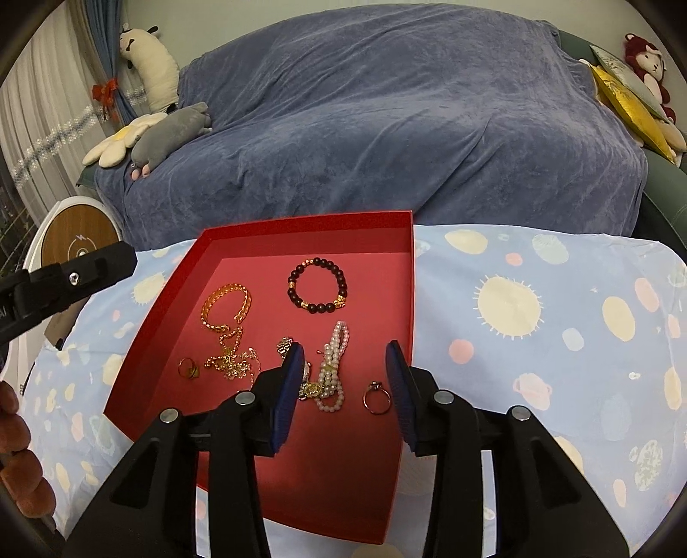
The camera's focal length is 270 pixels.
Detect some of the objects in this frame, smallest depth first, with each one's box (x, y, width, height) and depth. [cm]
1. red tray: [104, 212, 310, 332], 13.7 cm
2. pearl bracelet: [315, 321, 35, 91], 17.5 cm
3. ring: [177, 357, 23, 22], 20.7 cm
4. gold chain necklace: [201, 283, 60, 105], 20.9 cm
5. black bead bracelet: [287, 257, 60, 57], 22.7 cm
6. gray plush toy: [131, 102, 81, 78], 87.1 cm

